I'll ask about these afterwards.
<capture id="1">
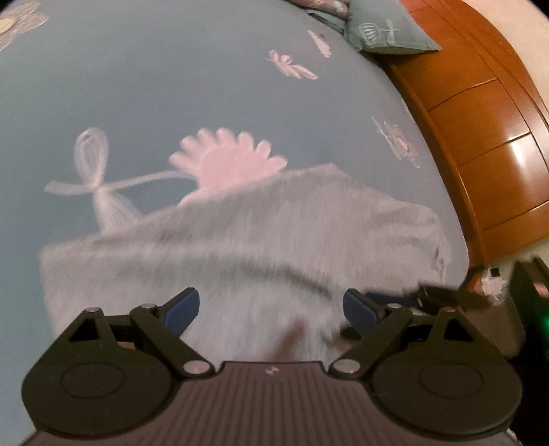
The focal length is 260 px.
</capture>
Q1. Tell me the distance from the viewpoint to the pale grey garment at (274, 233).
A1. Around 215 millimetres.

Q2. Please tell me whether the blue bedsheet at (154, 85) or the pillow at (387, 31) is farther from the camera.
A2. The pillow.

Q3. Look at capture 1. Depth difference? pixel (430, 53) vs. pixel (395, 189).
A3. Around 266 millimetres.

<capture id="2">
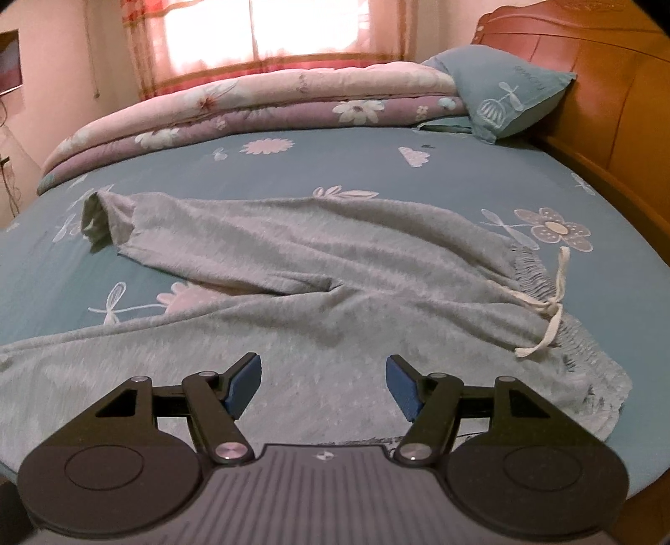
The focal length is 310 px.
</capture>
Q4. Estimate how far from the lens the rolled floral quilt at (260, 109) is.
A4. Around 879 millimetres.

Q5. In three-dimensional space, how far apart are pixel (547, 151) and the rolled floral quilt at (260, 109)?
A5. Around 942 millimetres.

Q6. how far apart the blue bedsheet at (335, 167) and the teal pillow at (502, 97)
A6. Around 604 millimetres.

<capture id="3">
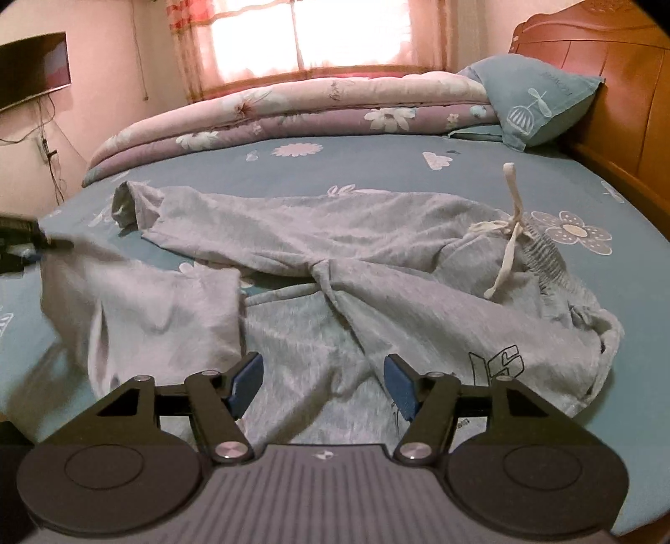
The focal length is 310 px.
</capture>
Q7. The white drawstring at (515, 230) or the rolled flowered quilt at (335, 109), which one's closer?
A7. The white drawstring.

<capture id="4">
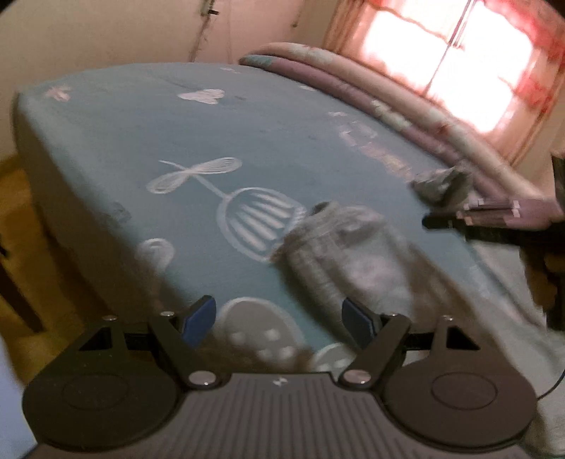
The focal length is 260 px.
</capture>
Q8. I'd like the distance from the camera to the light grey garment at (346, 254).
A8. Around 212 millimetres.

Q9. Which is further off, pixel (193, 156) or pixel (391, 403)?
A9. Pixel (193, 156).

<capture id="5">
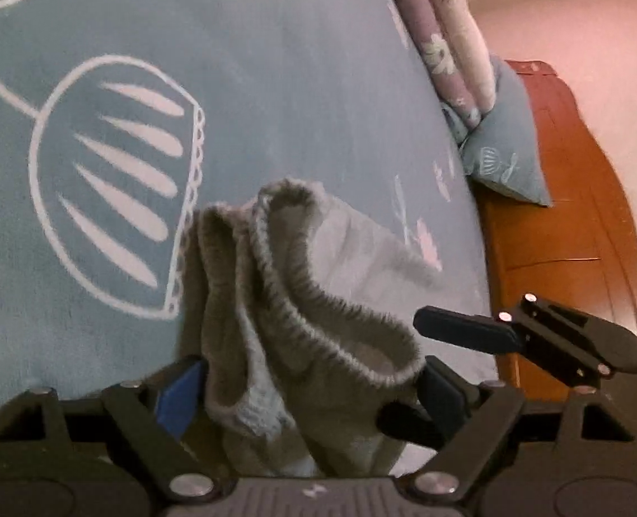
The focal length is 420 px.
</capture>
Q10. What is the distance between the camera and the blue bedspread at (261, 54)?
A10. Around 214 millimetres.

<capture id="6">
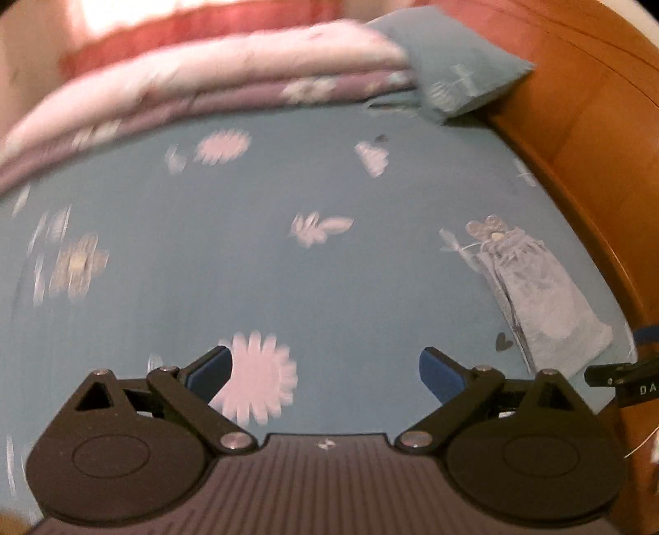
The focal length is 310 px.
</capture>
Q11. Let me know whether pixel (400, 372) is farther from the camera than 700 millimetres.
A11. No.

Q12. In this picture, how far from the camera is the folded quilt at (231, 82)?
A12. Around 748 millimetres.

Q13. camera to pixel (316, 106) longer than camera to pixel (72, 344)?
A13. Yes.

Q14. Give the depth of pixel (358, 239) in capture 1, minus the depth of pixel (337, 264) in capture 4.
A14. 107 millimetres.

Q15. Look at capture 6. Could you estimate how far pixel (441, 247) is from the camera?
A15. Around 560 millimetres.

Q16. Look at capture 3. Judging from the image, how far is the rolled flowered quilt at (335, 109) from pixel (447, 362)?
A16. Around 945 millimetres.

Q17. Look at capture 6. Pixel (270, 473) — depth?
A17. Around 49 millimetres.

